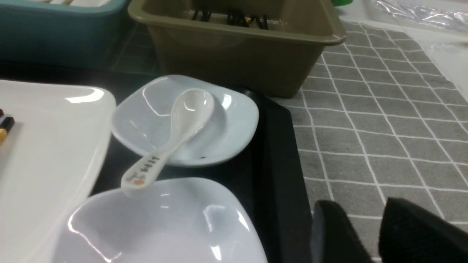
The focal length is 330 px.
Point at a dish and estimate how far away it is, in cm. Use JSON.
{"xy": [184, 225], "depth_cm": 24.8}
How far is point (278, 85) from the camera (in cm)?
39.9
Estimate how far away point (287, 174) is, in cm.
27.7
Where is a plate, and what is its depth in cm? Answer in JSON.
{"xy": [142, 114], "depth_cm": 32.3}
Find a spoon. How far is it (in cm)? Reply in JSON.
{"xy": [194, 104], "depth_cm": 34.2}
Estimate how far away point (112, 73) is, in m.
0.384
